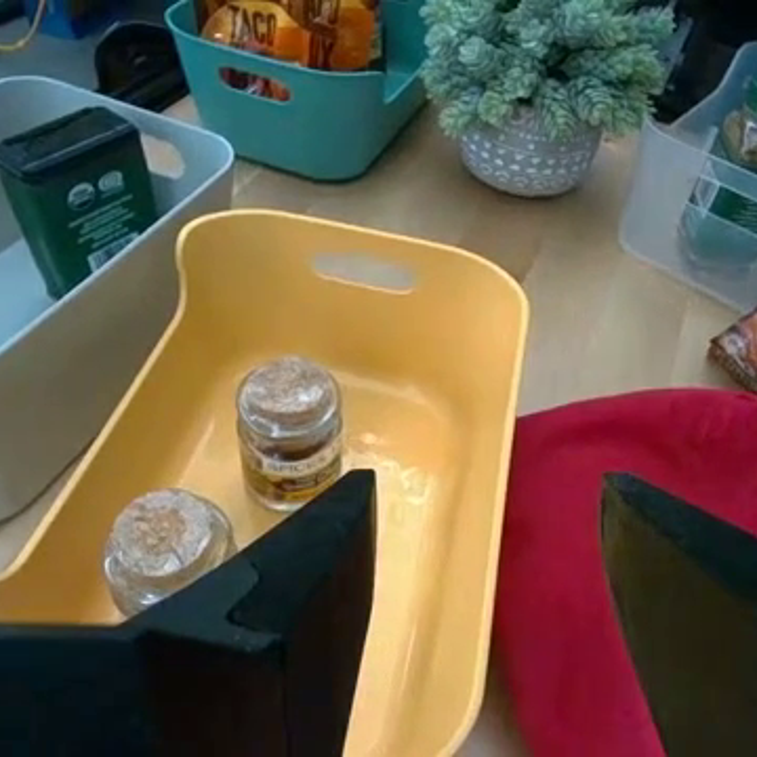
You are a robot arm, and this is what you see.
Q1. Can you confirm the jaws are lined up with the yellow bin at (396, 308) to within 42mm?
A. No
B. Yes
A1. B.

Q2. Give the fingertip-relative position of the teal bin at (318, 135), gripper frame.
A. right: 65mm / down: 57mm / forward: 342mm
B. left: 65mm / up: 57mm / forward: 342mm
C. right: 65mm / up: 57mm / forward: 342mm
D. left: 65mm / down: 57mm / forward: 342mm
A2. B.

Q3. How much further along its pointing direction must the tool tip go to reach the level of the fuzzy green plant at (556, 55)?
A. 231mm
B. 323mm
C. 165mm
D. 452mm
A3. B.

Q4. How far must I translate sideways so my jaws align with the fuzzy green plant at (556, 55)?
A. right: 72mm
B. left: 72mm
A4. A.

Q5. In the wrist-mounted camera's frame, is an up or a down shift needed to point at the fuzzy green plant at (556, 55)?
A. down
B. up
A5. B.

